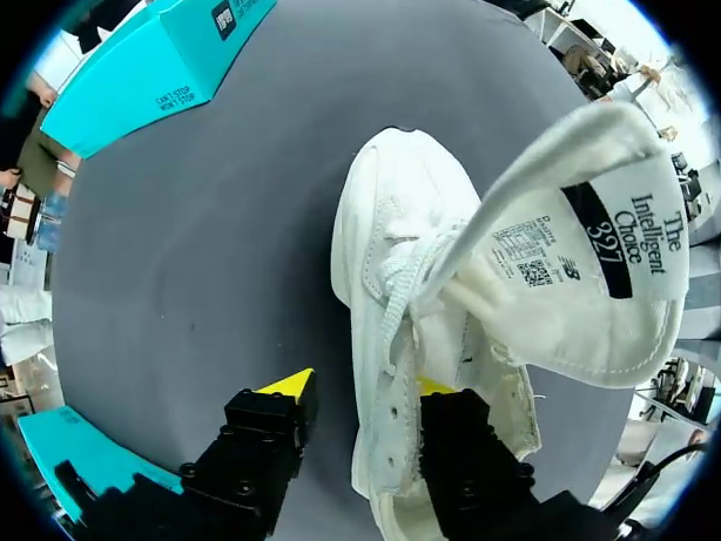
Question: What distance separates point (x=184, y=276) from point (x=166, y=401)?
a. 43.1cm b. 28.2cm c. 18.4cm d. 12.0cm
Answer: d

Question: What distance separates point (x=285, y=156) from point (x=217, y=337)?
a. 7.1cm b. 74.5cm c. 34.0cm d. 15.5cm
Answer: d

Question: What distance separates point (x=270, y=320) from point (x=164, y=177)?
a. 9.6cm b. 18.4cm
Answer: b

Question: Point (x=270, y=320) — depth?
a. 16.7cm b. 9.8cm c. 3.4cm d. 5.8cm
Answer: a

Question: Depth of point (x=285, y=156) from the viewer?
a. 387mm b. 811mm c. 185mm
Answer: c

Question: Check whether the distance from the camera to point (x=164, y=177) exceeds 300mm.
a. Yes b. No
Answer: b

